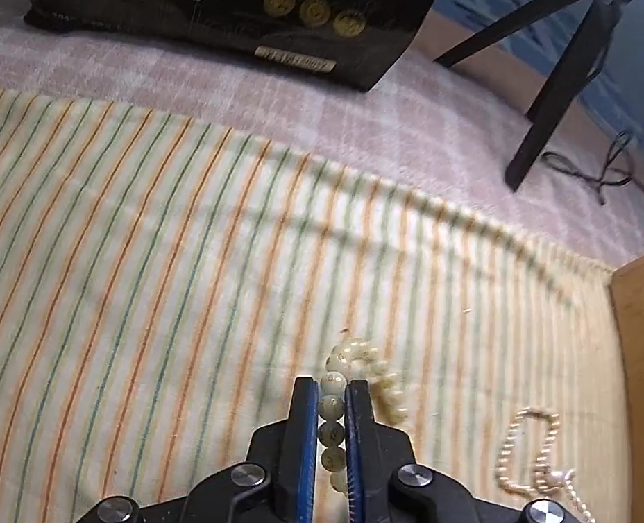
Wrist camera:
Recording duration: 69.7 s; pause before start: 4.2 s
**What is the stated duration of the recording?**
The stated duration of the recording is 69.7 s.

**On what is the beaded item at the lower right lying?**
On the striped cloth

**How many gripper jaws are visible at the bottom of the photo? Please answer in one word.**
Two

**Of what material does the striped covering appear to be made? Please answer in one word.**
Fabric

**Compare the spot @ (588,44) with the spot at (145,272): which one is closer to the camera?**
Out of the spot @ (588,44) and the spot at (145,272), closest to the camera is the spot at (145,272).

